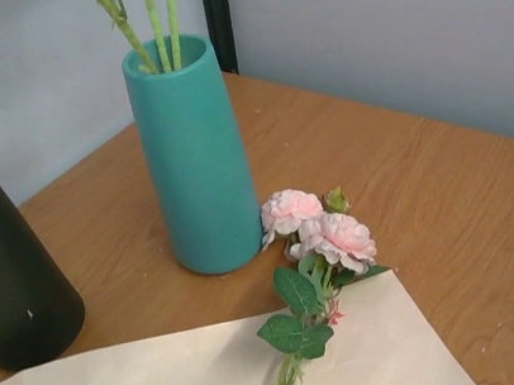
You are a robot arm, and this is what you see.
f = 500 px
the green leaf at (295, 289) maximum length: 5.1 centimetres
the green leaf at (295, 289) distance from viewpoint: 41.6 centimetres
